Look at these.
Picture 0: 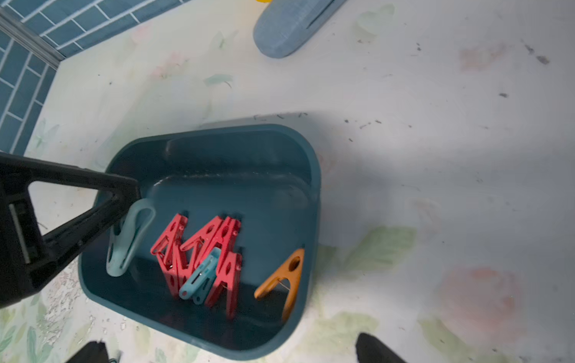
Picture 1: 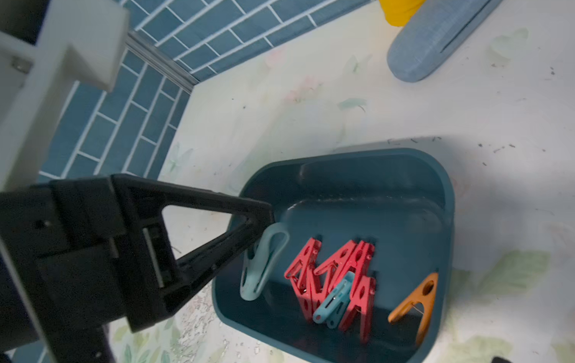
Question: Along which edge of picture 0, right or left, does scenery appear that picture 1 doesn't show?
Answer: right

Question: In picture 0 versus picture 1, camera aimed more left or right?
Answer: right

